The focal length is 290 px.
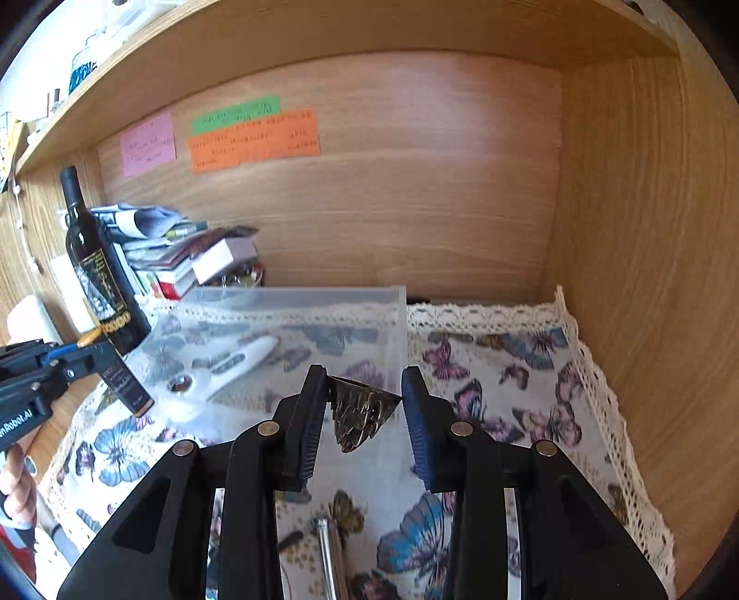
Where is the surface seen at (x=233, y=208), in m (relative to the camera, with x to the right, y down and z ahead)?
(-0.191, -0.146, 0.375)

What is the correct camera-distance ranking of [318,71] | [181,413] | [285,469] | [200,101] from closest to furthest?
[285,469] < [181,413] < [318,71] < [200,101]

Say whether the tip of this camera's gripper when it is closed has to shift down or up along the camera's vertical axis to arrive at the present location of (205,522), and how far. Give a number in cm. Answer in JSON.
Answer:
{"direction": "down", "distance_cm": 1.7}

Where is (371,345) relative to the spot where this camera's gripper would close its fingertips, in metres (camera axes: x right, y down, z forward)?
(0.008, 0.007, 0.189)

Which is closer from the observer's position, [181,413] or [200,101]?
[181,413]

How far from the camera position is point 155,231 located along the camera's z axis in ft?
1.09

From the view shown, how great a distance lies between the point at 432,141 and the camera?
0.29 meters

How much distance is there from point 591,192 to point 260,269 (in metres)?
0.43

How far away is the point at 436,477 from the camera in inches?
2.50

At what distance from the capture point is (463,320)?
12.94 inches

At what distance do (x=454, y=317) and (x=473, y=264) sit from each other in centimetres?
9.6

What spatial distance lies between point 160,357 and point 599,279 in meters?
0.52

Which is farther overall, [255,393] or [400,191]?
[400,191]

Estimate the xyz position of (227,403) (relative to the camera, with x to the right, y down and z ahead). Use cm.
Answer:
(-13.5, 9.6, 25.1)

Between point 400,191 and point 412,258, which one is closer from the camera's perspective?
point 400,191

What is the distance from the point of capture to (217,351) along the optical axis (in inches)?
12.55

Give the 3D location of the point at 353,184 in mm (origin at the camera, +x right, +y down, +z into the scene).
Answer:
(-12, -156, 340)

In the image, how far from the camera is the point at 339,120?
0.960ft

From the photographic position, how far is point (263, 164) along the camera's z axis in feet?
1.09

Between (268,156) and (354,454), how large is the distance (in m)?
0.36

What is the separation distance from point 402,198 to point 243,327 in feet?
0.87

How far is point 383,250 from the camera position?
38.7 cm

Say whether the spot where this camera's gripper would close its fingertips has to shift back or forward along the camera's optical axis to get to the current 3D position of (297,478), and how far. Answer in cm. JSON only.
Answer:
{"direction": "back", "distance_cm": 6.6}

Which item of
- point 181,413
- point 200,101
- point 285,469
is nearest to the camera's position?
point 285,469

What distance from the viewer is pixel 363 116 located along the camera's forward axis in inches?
11.30

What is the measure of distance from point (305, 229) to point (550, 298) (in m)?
0.35

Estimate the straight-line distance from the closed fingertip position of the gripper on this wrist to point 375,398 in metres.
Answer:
0.02
